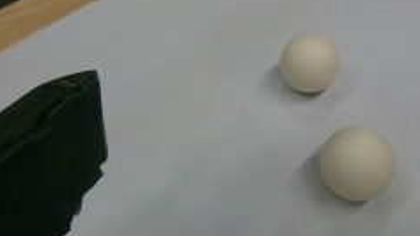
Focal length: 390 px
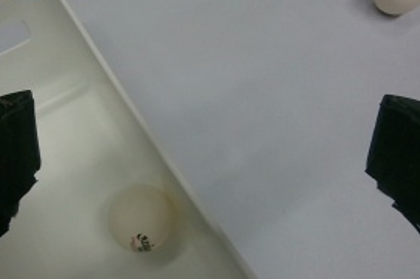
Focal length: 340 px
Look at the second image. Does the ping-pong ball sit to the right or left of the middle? left
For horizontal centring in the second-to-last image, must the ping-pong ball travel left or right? left
